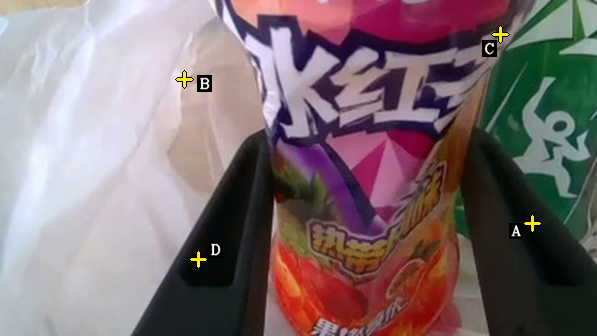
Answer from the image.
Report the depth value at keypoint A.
Roughly 0.089 m.
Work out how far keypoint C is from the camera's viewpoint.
I'd say 0.075 m.
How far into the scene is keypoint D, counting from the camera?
0.087 m, roughly.
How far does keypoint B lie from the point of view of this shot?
Roughly 0.227 m.
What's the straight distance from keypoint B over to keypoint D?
Close to 0.155 m.
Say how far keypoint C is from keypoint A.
Somewhere around 0.037 m.
